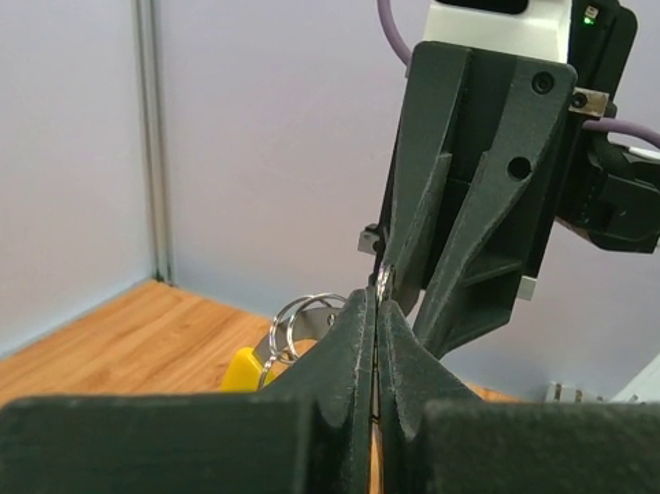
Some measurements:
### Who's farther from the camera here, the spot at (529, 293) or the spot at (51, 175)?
spot at (51, 175)

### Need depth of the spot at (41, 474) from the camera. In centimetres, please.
3.3

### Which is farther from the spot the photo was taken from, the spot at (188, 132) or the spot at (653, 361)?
spot at (188, 132)

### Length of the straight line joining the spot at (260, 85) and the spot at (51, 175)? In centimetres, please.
33.4

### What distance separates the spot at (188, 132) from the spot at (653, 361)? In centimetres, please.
77.4

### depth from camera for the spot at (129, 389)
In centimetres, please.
73.8

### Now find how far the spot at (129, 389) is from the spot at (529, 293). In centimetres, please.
64.9

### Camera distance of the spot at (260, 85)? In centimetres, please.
83.7

